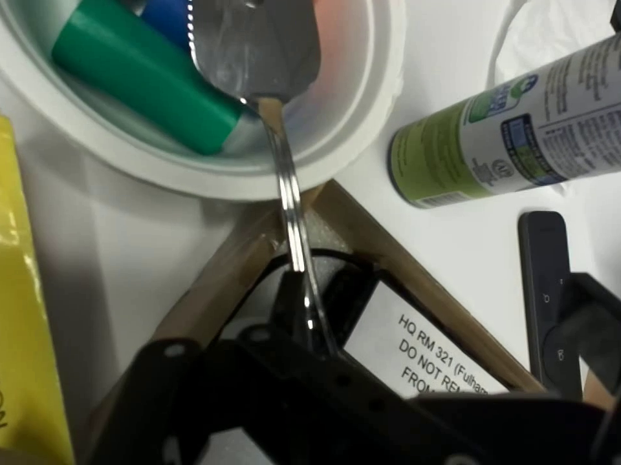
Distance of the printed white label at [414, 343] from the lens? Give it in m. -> 0.211
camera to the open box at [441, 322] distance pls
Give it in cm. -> 22.4
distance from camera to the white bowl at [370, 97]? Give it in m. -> 0.184
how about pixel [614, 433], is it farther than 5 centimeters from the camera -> yes
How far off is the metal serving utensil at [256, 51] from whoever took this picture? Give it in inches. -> 6.6
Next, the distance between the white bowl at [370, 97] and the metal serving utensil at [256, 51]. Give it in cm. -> 4.6
